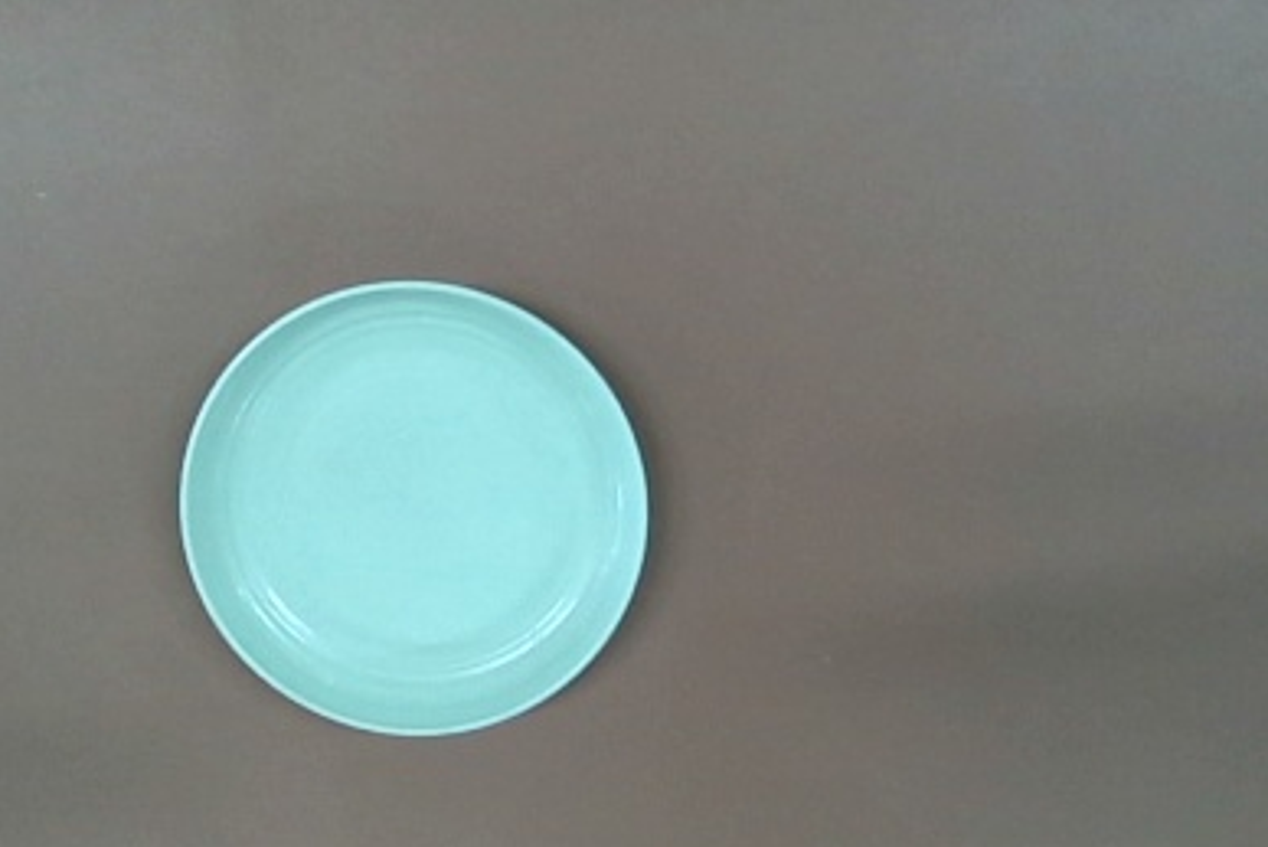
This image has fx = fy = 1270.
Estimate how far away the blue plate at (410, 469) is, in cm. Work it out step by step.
True size ≈ 19.8 cm
Opposite edges: (181, 508), (645, 508)
Size in the image = 645 - 181 = 464 px
Distance = focal length × true size / size in the image = 1270 × 19.8 / 464 = 54.2 cm
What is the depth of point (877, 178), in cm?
52.7
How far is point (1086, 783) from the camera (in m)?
0.58
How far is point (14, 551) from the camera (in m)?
0.57
